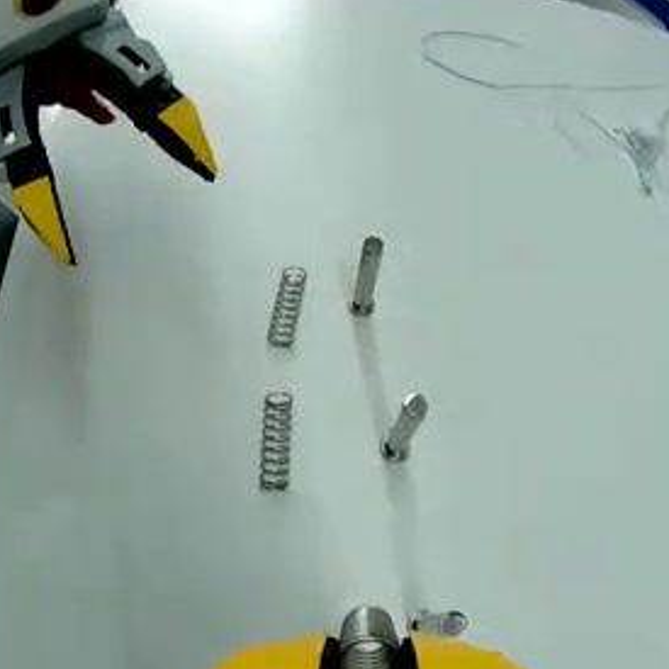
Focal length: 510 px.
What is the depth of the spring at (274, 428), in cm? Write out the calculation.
Actual size ≈ 5.3 cm
Endpoints: (274, 392), (274, 490)
Apparent size = 490 − 392 = 98 px
Distance from the camera = focal length × actual size ÷ apparent size = 510 × 5.3 ÷ 98 = 27.6 cm
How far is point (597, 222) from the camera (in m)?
0.387
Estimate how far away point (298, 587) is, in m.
0.239
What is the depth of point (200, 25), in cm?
48.2
